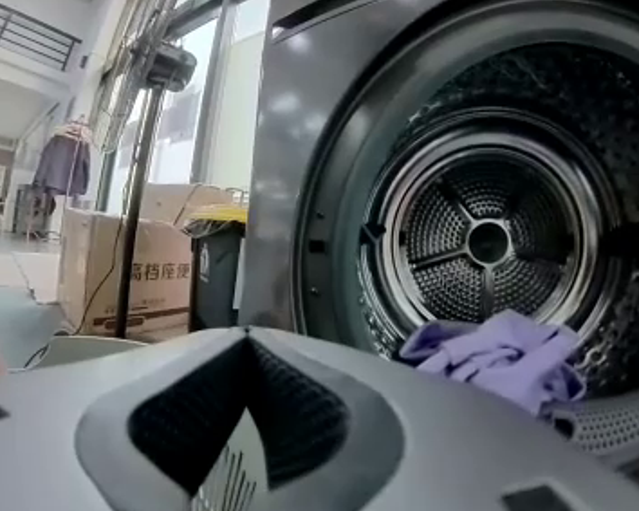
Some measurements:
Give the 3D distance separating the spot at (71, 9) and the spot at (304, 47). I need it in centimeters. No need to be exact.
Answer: 565
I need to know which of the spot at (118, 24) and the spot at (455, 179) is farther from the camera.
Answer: spot at (118, 24)
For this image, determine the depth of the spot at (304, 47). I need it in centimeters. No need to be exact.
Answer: 24
